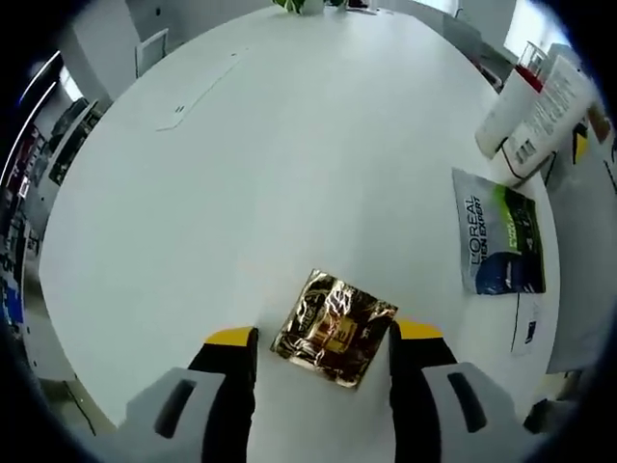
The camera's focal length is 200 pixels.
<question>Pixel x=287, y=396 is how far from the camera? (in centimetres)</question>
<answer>Roughly 10.1 centimetres from the viewpoint.</answer>
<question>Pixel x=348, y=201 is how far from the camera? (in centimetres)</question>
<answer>Roughly 14.8 centimetres from the viewpoint.</answer>
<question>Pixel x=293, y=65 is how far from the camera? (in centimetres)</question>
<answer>Roughly 23.5 centimetres from the viewpoint.</answer>
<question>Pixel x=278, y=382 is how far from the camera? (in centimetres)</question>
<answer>Roughly 10.5 centimetres from the viewpoint.</answer>
